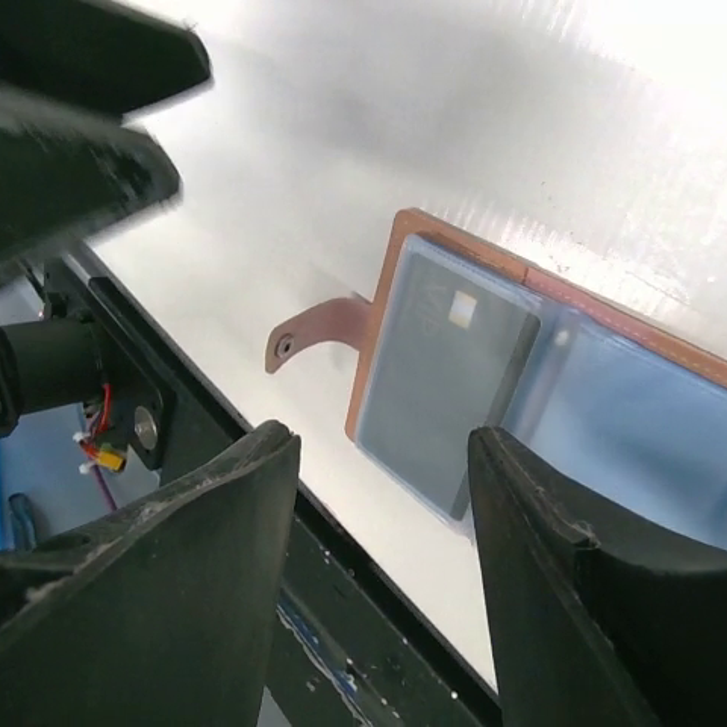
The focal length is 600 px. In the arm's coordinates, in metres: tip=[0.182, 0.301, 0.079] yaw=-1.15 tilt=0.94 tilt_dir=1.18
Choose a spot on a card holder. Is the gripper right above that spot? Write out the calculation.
Card holder: at (471, 340)
Going straight down, the gripper lands at: (515, 383)
Error right in the picture ≈ -0.018 m
Error up in the picture ≈ 0.012 m
Picture right, in the arm's axes = (cos(yaw), sin(yaw)) = (cos(-1.15), sin(-1.15)) = (0.408, -0.913)
Picture up, in the arm's axes = (-sin(yaw), cos(yaw)) = (0.913, 0.408)
Move = error right * picture right + error up * picture up = -0.018 * (0.408, -0.913) + 0.012 * (0.913, 0.408) = (0.004, 0.021) m
Target = tip + move = (0.182, 0.301) + (0.004, 0.021) = (0.186, 0.322) m
Distance to move = sqrt(0.004^2 + 0.021^2) = 0.021 m
Lined up (within 0.02 m)? 0.021 >= 0.02, so no
